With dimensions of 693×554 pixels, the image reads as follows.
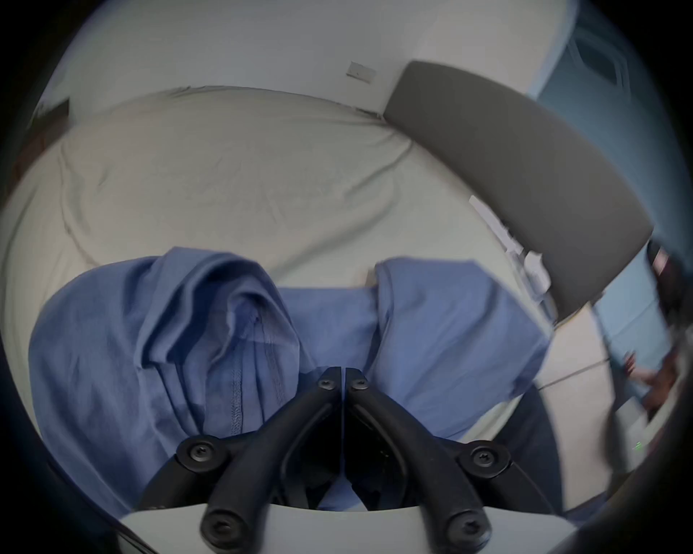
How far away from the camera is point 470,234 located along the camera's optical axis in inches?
14.47

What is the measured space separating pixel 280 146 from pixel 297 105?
541 mm

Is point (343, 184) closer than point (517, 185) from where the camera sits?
Yes

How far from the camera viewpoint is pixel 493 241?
421 mm

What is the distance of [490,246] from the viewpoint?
386mm

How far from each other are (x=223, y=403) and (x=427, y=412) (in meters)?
0.15

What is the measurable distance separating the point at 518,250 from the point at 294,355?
2.283 ft

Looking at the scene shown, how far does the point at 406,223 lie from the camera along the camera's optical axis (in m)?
0.28

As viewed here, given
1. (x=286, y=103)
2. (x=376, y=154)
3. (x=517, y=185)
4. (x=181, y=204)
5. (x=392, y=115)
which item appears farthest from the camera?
(x=392, y=115)

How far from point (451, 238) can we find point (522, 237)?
1.577ft

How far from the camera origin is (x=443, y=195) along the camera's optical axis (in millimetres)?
441

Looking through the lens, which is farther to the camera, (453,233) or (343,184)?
(453,233)

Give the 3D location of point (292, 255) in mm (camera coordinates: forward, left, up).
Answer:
(175, 48, 20)

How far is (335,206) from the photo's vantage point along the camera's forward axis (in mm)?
239

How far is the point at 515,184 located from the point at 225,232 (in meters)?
0.83

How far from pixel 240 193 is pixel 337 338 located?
0.594ft

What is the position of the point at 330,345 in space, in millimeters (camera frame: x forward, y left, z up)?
(138, 11, -47)

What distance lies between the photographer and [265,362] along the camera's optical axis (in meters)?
0.12

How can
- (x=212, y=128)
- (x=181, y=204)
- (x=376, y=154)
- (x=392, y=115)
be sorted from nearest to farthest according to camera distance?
1. (x=181, y=204)
2. (x=212, y=128)
3. (x=376, y=154)
4. (x=392, y=115)

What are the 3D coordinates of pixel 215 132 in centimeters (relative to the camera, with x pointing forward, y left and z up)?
(26.7, 24.5, 27.2)

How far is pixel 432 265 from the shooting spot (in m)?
0.21

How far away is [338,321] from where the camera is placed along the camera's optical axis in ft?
0.48

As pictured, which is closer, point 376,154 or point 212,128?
point 212,128
